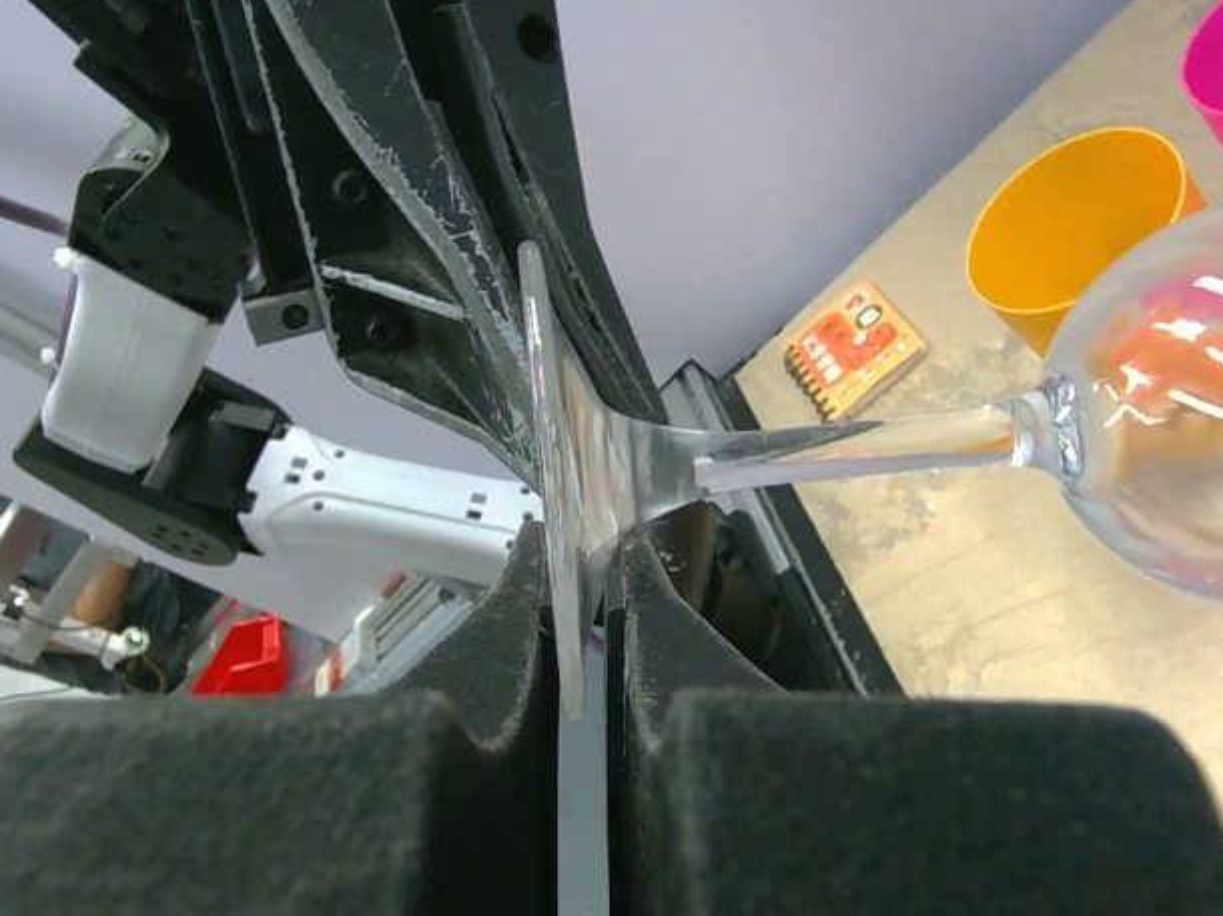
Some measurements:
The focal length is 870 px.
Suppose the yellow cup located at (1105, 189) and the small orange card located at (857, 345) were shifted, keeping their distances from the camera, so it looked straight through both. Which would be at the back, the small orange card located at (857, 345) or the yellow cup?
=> the small orange card
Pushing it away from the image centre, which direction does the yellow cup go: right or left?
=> right
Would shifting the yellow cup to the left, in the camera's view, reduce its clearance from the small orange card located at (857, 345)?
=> yes
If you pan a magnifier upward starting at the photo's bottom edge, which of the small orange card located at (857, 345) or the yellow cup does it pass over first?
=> the small orange card
